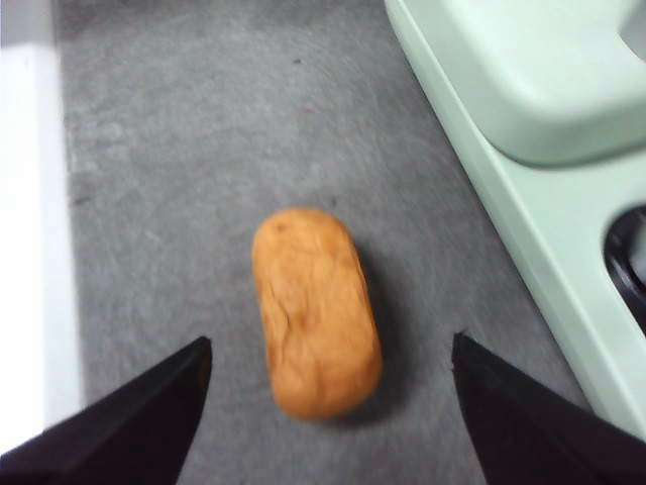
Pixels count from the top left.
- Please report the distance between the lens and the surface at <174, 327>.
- 22.4 centimeters
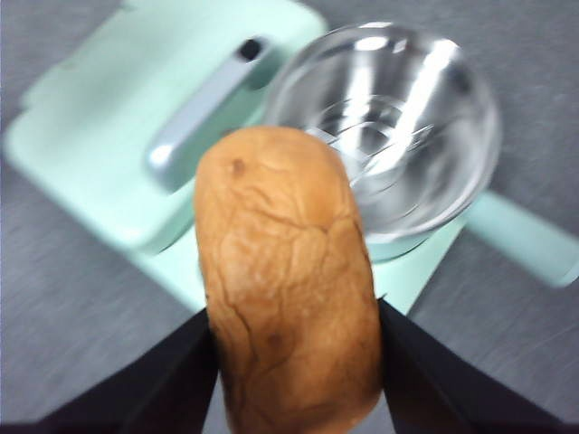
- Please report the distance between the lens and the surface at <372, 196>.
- 29.8 centimeters
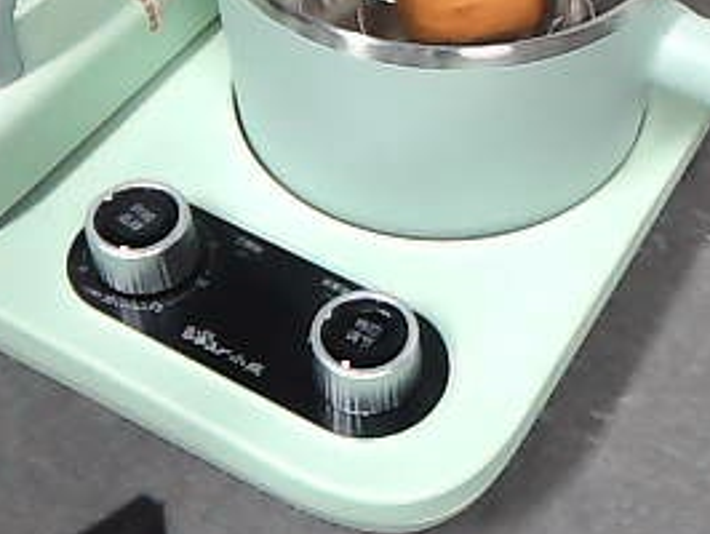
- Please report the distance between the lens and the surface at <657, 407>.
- 42.5 centimeters
